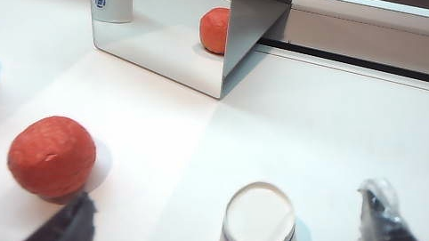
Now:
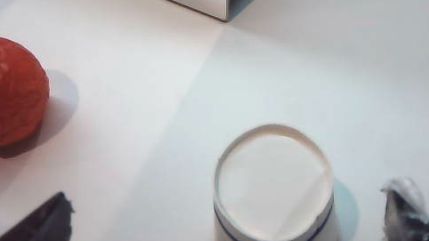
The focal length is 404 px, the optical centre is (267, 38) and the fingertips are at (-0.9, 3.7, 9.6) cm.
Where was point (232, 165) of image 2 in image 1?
[235, 208]
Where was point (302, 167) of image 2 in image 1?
[276, 209]
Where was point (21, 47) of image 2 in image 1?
[79, 124]
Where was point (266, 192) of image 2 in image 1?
[255, 224]
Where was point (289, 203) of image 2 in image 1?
[269, 230]
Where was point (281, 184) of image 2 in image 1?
[264, 219]
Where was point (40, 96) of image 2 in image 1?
[92, 160]
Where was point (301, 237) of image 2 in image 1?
out of view
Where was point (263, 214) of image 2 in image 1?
[254, 236]
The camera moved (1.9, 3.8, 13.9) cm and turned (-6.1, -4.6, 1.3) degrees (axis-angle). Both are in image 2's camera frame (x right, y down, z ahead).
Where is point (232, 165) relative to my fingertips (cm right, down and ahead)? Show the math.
In image 1: (235, 208)
Lens distortion: small
With the camera's turn undone = (235, 208) rotated by (6.1, 4.6, -1.3) degrees = (271, 159)
Disparity in x = 271 - 232 = 39 px
Pixels from centre = 271 - 267 = 4 px
Depth = (focal length * move right - pixels from centre * move ahead) / disparity = (404 * 1.9 - 4 * 13.9) / 39 = (767.6 - 55.6) / 39 = 712 / 39 = 18.3 cm
Right of the camera = (x - centre x) * depth / focal length = (232 - 267) * 18.3 / 404 = -1.6 cm
Down from the camera = (y - centre y) * depth / focal length = (165 - 38) * 18.3 / 404 = 5.8 cm
From the fingertips = (right, down, depth) - fingertips = (-1.6, 5.8, 18.3) - (-0.9, 3.7, 9.6) = (-0.7, 2.1, 8.7) cm
Would the fingertips close on that exact spot? no
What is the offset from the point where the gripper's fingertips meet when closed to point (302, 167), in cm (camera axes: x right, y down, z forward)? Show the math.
In image 1: (276, 209)
Lens distortion: small
With the camera's turn undone = (276, 209) rotated by (6.1, 4.6, -1.3) degrees = (311, 160)
Disparity in x = 311 - 302 = 9 px, too small to triangulate
Estimated depth: about 18.5 cm
Right of the camera = (x - centre x) * depth / focal length = (302 - 267) * 18.5 / 404 = 1.6 cm
Down from the camera = (y - centre y) * depth / focal length = (167 - 38) * 18.5 / 404 = 5.9 cm
From the fingertips = (right, down, depth) - fingertips = (1.6, 5.9, 18.5) - (-0.9, 3.7, 9.6) = (2.5, 2.2, 8.9) cm
Would the fingertips close on that exact spot? no
